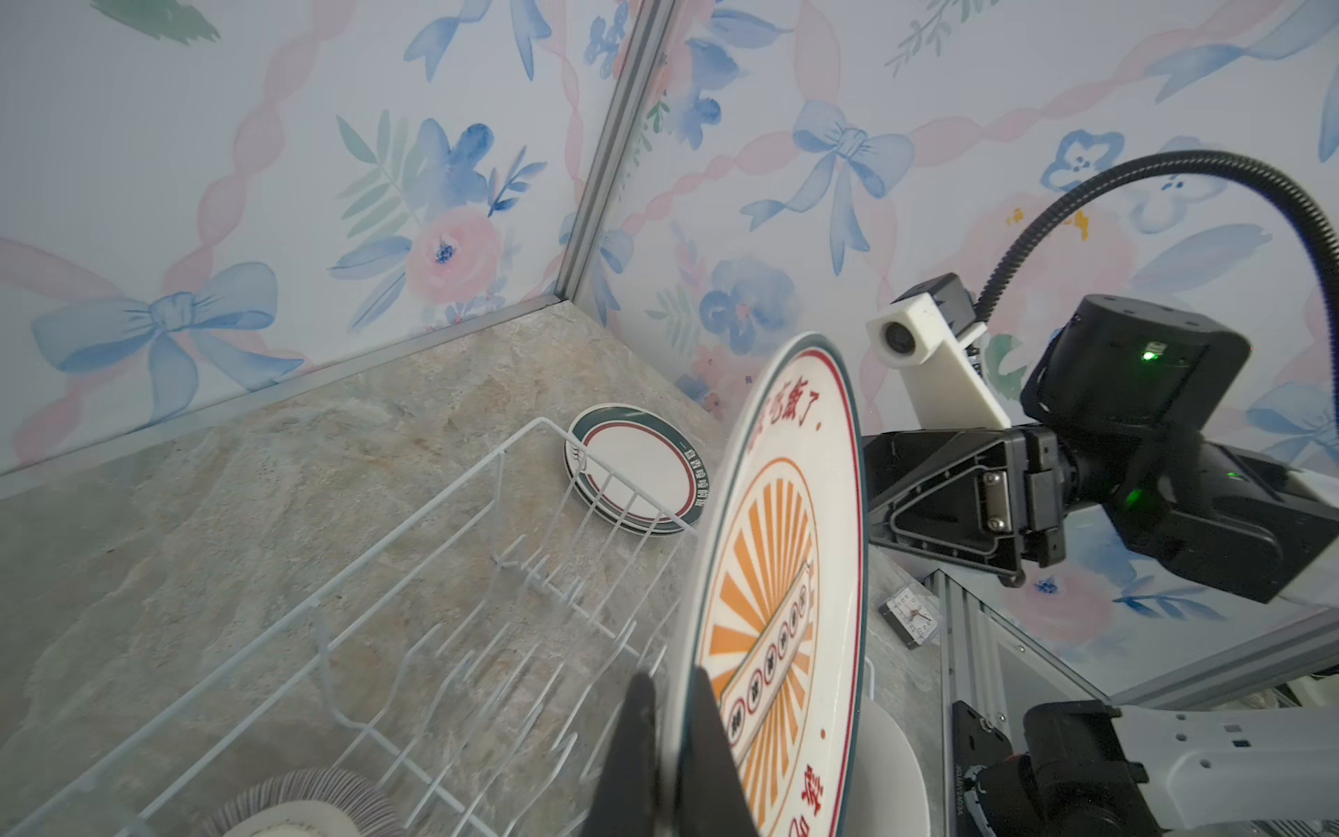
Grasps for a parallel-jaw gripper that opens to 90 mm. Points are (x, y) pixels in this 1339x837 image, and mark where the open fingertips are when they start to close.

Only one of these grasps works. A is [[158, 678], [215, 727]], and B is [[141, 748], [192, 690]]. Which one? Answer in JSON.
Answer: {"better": "A", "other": "too_narrow"}

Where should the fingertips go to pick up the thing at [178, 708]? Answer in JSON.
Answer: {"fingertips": [[148, 702], [188, 734]]}

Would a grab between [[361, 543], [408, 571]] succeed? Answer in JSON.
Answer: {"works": true}

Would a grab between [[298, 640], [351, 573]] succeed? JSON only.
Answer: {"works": false, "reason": "finger_hits_object"}

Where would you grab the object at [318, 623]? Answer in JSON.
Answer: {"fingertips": [[347, 552], [398, 583]]}

